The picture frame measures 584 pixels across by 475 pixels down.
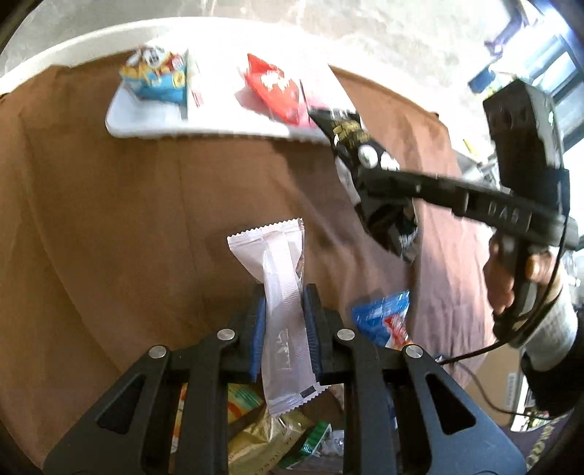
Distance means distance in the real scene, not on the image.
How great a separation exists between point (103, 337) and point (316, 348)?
186 mm

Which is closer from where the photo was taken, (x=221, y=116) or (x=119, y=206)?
(x=119, y=206)

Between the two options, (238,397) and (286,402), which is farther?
(238,397)

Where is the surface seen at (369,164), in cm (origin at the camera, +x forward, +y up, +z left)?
(18.0, 6.4, -7.2)

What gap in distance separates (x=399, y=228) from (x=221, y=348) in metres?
0.18

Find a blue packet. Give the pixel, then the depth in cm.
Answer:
[383,322], 19.6 cm

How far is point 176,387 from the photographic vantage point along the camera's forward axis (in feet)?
0.21

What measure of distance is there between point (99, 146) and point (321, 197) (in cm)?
26.7

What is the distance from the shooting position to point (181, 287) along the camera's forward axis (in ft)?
0.59

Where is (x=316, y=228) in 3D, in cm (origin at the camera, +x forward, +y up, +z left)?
(24.5, 1.1, -3.3)

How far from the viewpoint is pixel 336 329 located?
8.8cm

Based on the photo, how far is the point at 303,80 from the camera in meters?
0.31

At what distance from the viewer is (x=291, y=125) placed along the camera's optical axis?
0.24m

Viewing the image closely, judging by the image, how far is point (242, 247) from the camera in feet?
0.44

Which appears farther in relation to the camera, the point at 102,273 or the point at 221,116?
the point at 221,116

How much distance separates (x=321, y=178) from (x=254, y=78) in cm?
14.6

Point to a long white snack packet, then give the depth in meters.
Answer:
(278, 277), 0.127 meters

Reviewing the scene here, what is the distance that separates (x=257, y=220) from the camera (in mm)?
222

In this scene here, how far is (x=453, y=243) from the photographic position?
35.5cm
